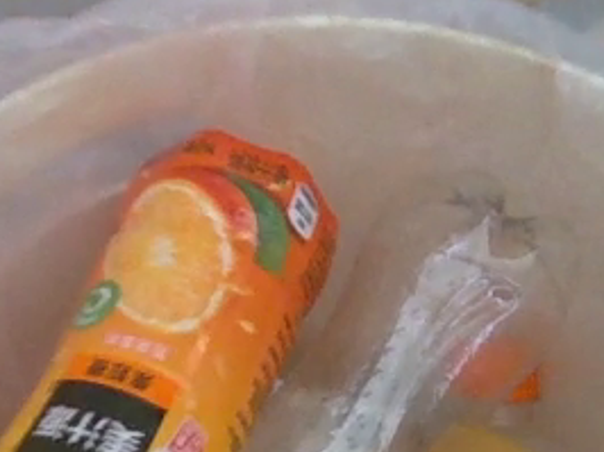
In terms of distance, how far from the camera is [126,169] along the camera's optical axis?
0.259 m

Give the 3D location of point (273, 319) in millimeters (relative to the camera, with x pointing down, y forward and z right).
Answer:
(24, 231, -8)

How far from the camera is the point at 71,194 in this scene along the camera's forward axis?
25.4 centimetres

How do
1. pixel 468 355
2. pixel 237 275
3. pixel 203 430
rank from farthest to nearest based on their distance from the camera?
pixel 468 355, pixel 237 275, pixel 203 430

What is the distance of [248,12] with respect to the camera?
23.6cm

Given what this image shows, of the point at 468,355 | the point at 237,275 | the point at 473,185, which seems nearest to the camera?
the point at 237,275

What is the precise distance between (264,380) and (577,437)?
0.443 ft

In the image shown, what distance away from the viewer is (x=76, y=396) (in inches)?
7.92

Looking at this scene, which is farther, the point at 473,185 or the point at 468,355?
the point at 473,185

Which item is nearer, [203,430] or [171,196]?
[203,430]

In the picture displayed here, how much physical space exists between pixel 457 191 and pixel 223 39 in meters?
0.084

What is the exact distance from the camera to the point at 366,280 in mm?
265

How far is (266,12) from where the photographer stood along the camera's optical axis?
23.7 cm

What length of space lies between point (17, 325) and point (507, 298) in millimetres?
147

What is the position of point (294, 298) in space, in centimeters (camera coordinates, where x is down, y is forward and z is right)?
(2.0, 24.1, -0.2)

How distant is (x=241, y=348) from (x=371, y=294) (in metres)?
0.054

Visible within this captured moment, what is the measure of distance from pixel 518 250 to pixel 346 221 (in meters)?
0.053

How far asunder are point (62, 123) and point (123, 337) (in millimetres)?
60

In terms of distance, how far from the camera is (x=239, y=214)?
235 millimetres

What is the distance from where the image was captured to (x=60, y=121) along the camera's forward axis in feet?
0.753

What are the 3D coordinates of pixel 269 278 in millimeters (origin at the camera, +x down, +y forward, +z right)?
(14, 233, -9)

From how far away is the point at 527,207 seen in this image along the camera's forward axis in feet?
0.871
